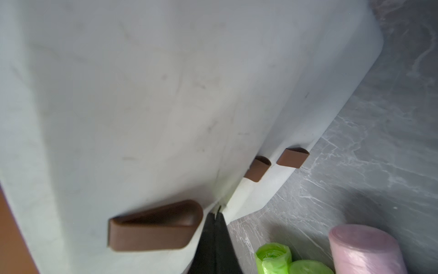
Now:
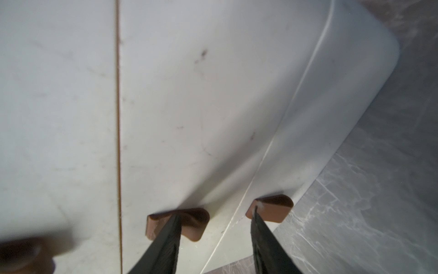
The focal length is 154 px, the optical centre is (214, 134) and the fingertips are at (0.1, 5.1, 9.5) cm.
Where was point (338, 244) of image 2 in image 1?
[337, 177]
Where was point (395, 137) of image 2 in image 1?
[377, 98]
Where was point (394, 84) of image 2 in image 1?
[378, 64]
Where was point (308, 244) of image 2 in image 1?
[314, 184]
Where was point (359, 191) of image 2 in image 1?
[353, 138]
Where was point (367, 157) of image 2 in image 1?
[359, 114]
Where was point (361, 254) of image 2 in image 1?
[353, 180]
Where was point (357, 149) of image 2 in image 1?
[352, 110]
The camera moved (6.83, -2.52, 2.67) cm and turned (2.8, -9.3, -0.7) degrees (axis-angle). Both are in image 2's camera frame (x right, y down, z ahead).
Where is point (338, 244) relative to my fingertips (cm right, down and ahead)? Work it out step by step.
In image 1: (337, 177)
Lens distortion: small
Corrected for the turn = (337, 177) rotated by (-2.8, 9.3, 0.7) degrees = (387, 195)
Shift in x = 387 − 338 = 49 px
Pixels from centre = 387 − 214 = 173 px
Depth = (focal length × move right − pixels from centre × move ahead) / shift = (154 × 6.83 − 173 × 2.67) / 49 = (1051.82 − 461.91) / 49 = 589.91 / 49 = 12.0 cm
Right of the camera ≈ 9.7 cm
Down from the camera ≈ 8.0 cm
Offset = (right, down, depth) − fingertips = (9.7, 8.0, 12.0) − (0.1, 5.1, 9.5) = (9.6, 2.9, 2.5) cm
Between the fingers? no
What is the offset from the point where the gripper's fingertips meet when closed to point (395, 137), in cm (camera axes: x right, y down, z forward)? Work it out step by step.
In image 1: (377, 98)
Lens distortion: small
Corrected for the turn = (377, 98) rotated by (-2.8, 9.3, 0.7) degrees = (440, 101)
Shift in x = 440 − 395 = 45 px
Pixels from centre = 440 − 214 = 226 px
Depth = (focal length × move right − pixels from centre × move ahead) / shift = (154 × 6.83 − 226 × 2.67) / 45 = (1051.82 − 603.42) / 45 = 448.4 / 45 = 10.0 cm
Right of the camera = (x − centre x) × depth / focal length = (395 − 214) × 10.0 / 154 = 11.8 cm
Down from the camera = (y − centre y) × depth / focal length = (137 − 134) × 10.0 / 154 = 0.2 cm
Offset = (right, down, depth) − fingertips = (11.8, 0.2, 10.0) − (0.1, 5.1, 9.5) = (11.7, -4.9, 0.5) cm
Between the fingers? no
